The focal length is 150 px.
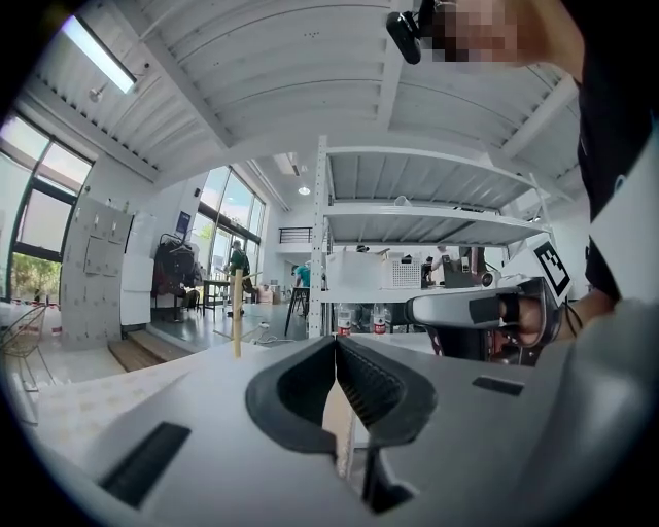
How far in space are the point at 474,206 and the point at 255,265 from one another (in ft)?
22.055

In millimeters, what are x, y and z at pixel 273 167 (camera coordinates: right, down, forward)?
(-2288, -3543, 5275)

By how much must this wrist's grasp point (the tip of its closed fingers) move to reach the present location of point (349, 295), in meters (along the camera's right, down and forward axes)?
(0.066, 0.110, 0.564)

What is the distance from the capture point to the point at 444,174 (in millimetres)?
941

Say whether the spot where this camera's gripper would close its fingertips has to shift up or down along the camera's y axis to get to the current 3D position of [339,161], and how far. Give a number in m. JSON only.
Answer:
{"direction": "up", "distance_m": 0.704}

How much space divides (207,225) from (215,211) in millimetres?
526

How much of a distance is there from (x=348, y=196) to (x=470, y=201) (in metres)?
1.259

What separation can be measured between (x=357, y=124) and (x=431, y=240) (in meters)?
1.523

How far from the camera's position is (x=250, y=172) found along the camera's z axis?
15.698 ft

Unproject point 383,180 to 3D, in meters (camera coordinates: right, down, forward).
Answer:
(0.401, -0.622, 1.124)

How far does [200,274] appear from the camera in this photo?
2.780 meters

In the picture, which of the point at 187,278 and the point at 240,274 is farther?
the point at 187,278

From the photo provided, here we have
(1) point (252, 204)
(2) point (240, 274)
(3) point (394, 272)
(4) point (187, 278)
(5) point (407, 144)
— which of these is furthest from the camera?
(1) point (252, 204)

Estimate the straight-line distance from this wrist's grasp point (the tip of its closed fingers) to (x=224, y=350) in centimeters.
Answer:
70.7

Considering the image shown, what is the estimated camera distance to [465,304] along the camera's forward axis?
0.104m

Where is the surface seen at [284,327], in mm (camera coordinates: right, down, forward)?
(-807, 1159, 2424)

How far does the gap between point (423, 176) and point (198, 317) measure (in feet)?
13.127

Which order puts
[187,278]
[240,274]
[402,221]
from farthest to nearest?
1. [187,278]
2. [402,221]
3. [240,274]

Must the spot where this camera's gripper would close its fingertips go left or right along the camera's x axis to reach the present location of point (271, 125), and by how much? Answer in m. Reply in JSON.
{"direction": "left", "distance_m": 0.752}

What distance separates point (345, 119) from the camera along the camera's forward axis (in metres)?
1.449

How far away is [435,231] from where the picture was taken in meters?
1.016

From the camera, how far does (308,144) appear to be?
5.193ft

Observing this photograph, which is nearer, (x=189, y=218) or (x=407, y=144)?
(x=407, y=144)

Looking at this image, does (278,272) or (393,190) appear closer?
(393,190)

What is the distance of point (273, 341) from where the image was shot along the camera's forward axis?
1.802 metres

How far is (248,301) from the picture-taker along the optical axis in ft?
16.709

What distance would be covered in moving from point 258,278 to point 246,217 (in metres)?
2.423
